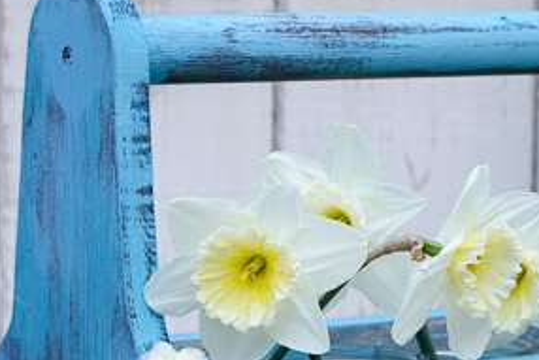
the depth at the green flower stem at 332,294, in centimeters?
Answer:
Roughly 107.6 centimeters.
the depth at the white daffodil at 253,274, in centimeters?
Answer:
Roughly 104.2 centimeters.
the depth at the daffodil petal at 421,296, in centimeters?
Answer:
Roughly 106.5 centimeters.
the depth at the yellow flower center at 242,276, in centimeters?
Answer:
Roughly 103.9 centimeters.
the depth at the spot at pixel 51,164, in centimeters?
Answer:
Roughly 107.6 centimeters.
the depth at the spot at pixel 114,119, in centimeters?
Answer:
Roughly 104.3 centimeters.
